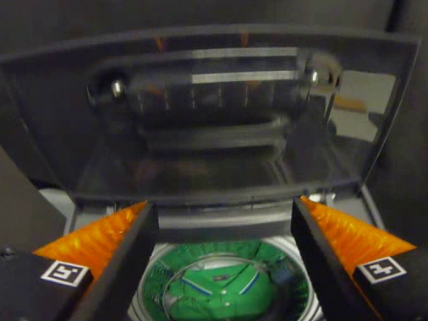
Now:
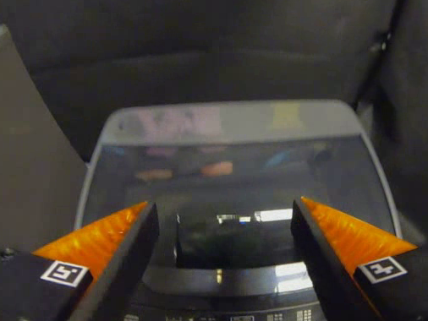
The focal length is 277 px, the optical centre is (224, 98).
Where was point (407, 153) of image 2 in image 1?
[396, 179]
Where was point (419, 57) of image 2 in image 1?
[409, 83]
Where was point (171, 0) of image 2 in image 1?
[149, 27]
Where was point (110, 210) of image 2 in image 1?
hidden
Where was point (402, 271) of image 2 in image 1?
on the gripper
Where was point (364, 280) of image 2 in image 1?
on the gripper
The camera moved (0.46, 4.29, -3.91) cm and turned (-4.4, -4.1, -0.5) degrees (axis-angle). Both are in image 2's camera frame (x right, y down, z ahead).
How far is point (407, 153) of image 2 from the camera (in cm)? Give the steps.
Match in image 1: (396, 179)
Lens distortion: too large to triangulate
Depth ≈ 78.4 cm
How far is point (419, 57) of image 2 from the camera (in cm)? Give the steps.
Match in image 1: (409, 83)
Lens distortion: too large to triangulate
Depth ≈ 67.2 cm
